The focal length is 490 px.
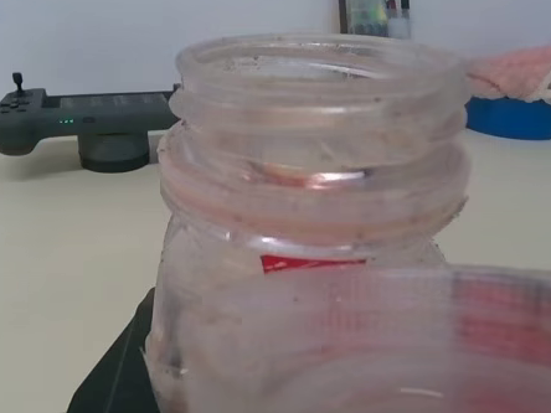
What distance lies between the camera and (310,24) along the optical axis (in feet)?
1.897

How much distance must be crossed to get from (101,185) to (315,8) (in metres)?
0.324

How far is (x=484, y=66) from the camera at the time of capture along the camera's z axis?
1.931 ft

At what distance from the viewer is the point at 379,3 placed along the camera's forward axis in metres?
0.564

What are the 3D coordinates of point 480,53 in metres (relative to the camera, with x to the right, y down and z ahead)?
(0.259, -0.192, 0.650)

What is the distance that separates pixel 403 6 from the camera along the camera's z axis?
1.876 feet

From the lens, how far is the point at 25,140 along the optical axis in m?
0.388

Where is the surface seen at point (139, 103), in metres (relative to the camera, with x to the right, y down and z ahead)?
(-0.123, -0.093, 0.444)

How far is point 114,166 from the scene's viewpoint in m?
0.432

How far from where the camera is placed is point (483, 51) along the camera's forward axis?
651 mm

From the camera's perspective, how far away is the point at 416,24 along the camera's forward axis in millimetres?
614

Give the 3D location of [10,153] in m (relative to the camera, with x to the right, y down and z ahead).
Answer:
(-0.217, -0.044, 0.390)

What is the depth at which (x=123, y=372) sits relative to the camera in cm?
6.8
